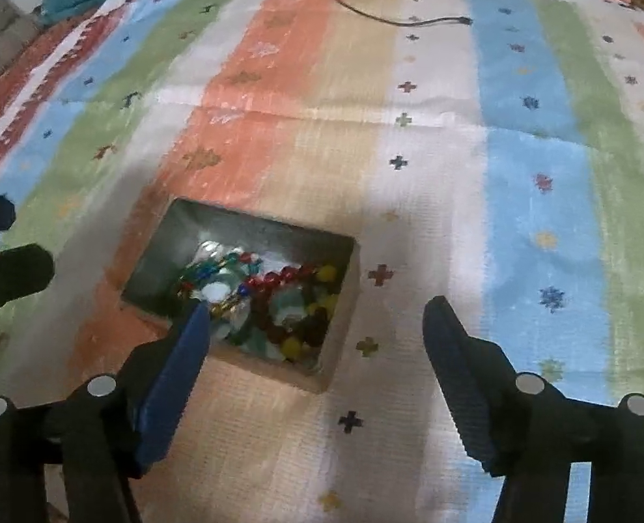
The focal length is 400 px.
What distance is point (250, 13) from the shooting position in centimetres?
51.5

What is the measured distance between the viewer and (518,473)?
59 millimetres

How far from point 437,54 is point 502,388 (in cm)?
46.4

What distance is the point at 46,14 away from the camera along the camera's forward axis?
591mm

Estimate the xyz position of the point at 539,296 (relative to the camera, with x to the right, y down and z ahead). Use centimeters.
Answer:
(17.1, 3.2, 28.4)

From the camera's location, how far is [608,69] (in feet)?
1.35

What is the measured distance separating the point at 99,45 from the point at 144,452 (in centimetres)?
70.8

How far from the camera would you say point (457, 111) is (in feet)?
1.25

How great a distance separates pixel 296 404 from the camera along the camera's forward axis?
26.7cm

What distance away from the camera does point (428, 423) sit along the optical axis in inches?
9.77

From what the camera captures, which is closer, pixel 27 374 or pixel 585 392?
pixel 585 392

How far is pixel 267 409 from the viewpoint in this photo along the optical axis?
0.27m

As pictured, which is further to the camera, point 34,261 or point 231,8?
point 231,8

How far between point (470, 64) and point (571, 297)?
0.30m

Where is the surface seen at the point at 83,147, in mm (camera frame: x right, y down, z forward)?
(-293, -131, 413)

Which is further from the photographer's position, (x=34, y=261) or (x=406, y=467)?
(x=406, y=467)

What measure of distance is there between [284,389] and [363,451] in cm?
7.1
